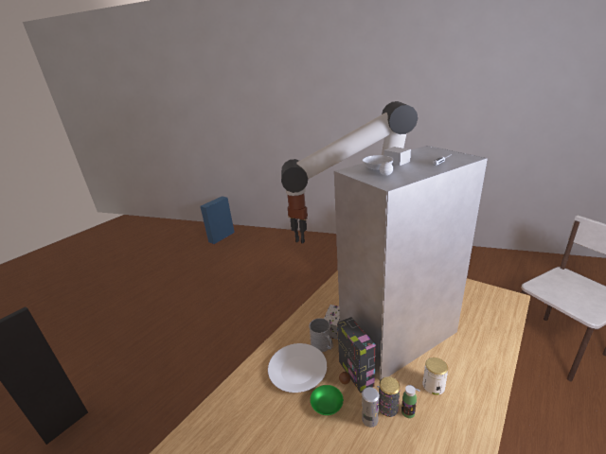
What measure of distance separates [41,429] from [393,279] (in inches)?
86.57

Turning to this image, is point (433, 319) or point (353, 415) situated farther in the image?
point (433, 319)

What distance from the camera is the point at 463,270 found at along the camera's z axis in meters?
1.265

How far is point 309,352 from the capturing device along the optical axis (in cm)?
137.6

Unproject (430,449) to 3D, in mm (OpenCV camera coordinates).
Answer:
(386, 676, 1022)

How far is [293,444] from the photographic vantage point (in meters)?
1.069

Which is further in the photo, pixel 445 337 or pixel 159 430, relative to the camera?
pixel 159 430

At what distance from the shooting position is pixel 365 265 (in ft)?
3.606

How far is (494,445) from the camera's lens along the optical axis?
1017mm

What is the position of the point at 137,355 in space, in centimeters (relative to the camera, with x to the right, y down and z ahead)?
(-123.3, 95.7, 251.6)

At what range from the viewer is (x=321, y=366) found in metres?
1.306

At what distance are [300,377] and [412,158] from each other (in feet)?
2.960

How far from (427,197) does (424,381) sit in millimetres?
665

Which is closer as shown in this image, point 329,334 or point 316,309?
point 329,334

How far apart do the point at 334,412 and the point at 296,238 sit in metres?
0.684

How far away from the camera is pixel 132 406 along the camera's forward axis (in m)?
2.138

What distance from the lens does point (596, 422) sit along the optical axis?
71.88 inches
